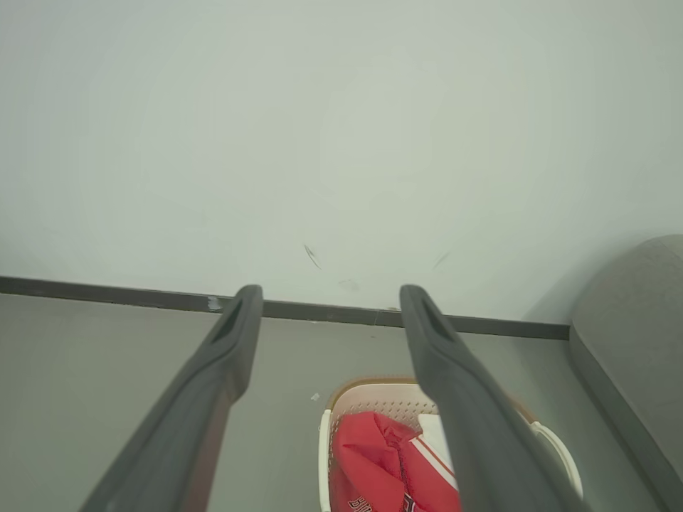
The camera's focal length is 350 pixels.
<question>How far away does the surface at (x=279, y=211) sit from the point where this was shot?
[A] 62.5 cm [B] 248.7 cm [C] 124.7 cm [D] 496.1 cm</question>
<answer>A</answer>
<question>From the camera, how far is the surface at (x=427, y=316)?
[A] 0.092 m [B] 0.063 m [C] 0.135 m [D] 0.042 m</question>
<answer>A</answer>
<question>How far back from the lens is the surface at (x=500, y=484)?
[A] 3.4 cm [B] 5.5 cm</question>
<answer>B</answer>
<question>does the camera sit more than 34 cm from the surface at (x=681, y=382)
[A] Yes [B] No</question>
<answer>A</answer>
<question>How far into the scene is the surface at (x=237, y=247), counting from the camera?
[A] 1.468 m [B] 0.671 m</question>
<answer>B</answer>
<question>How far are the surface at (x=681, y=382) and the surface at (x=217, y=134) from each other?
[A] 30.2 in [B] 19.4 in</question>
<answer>A</answer>
